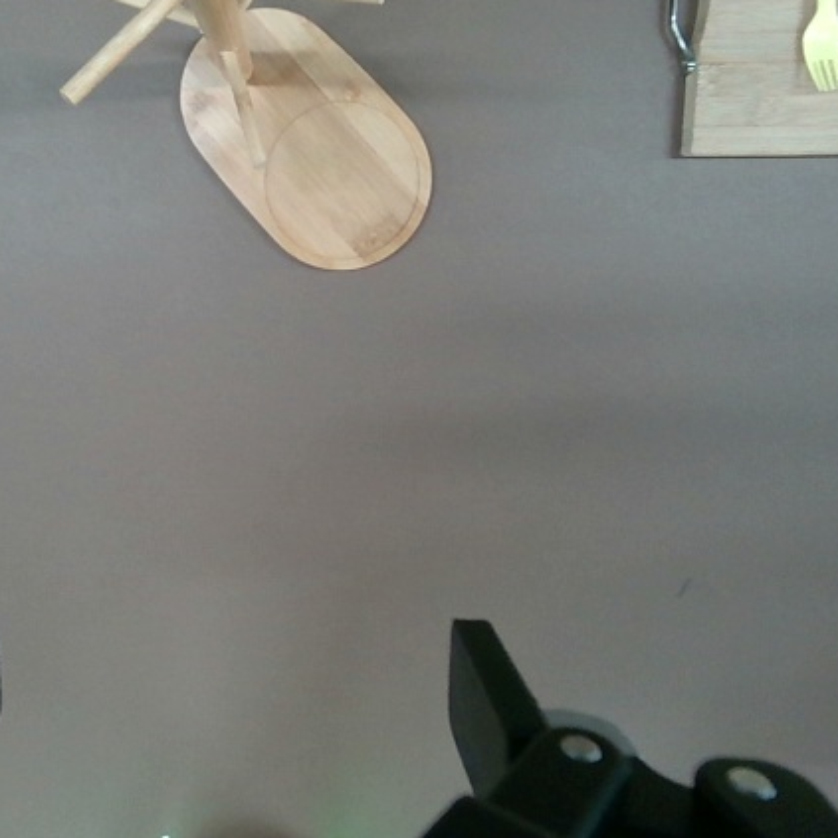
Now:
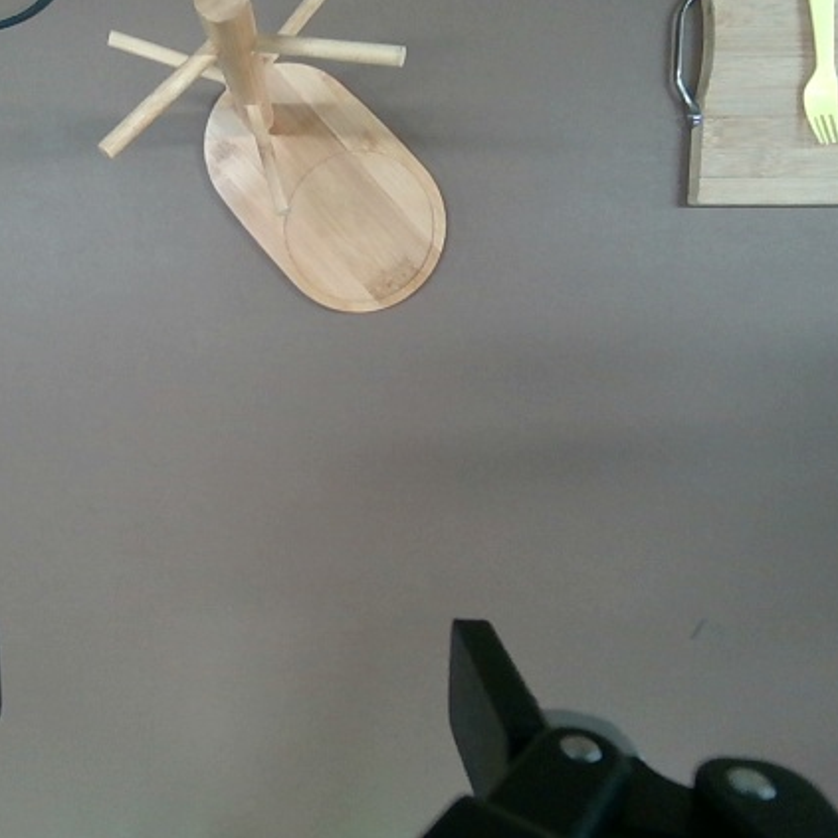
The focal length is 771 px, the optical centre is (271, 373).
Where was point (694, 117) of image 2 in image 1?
[688, 64]
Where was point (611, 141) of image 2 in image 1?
[602, 90]
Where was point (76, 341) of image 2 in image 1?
[51, 303]
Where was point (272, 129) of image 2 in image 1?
[250, 79]
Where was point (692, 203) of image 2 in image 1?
[685, 154]
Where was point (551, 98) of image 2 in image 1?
[541, 44]
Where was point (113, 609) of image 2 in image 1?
[96, 575]
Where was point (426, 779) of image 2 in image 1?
[417, 745]
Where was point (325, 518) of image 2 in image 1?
[310, 480]
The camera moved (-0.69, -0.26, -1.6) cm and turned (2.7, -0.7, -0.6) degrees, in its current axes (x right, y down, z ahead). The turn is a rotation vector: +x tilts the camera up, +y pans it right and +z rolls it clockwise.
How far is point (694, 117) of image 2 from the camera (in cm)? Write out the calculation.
In image 1: (688, 64)
Lens distortion: small
Without the rotation = (688, 64) rotated by (-2.7, 0.7, 0.6) degrees = (696, 108)
Shift in y = 108 - 117 = -9 px, too small to triangulate
Depth: about 59.5 cm
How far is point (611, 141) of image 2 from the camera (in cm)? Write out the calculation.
In image 1: (602, 90)
Lens distortion: small
Without the rotation = (602, 90) rotated by (-2.7, 0.7, 0.6) degrees = (611, 133)
Shift in y = 133 - 141 = -8 px, too small to triangulate
Depth: about 60.9 cm
